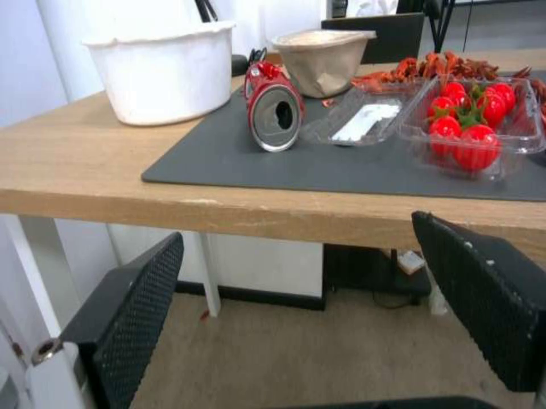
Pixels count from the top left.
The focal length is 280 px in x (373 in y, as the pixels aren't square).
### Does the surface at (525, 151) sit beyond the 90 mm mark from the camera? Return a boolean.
True

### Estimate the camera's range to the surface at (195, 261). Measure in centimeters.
120.4 cm

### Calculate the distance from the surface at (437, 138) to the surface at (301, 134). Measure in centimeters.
13.2 cm

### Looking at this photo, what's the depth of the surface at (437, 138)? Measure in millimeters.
223 mm

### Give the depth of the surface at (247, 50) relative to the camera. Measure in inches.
32.0 in

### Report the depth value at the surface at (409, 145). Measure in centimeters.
24.0 cm

